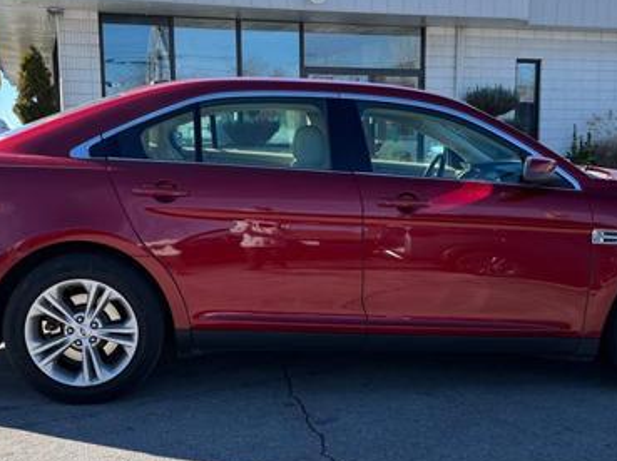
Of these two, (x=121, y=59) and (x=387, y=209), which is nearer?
(x=387, y=209)

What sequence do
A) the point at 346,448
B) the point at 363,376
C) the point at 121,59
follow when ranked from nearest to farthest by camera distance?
the point at 346,448 < the point at 363,376 < the point at 121,59

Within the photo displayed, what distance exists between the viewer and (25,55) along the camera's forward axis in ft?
47.8

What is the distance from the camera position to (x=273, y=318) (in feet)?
13.2

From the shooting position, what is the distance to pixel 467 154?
4.23 metres

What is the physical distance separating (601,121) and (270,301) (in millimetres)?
15402

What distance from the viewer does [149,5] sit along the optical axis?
13336 mm

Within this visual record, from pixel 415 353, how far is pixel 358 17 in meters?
11.5

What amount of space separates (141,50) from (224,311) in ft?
36.6

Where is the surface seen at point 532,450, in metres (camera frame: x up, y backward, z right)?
(-1.01, -3.52, 1.03)

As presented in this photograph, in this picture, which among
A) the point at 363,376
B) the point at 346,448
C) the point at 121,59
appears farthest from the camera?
the point at 121,59

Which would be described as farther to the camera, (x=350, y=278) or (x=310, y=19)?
(x=310, y=19)

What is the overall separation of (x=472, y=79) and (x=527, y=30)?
5.34ft

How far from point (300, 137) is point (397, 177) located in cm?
55

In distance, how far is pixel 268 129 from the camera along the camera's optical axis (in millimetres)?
4119

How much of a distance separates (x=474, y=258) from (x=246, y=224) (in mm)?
1176

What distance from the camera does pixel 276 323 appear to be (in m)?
4.02

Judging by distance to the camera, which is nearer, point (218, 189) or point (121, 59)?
point (218, 189)

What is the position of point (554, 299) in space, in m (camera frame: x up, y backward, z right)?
(-0.37, -4.07, 1.29)

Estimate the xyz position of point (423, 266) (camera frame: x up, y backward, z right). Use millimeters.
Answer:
(-184, -3980, 591)

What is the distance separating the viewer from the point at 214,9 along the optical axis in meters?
13.7

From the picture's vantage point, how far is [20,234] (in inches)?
152

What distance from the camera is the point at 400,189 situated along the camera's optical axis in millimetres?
3987
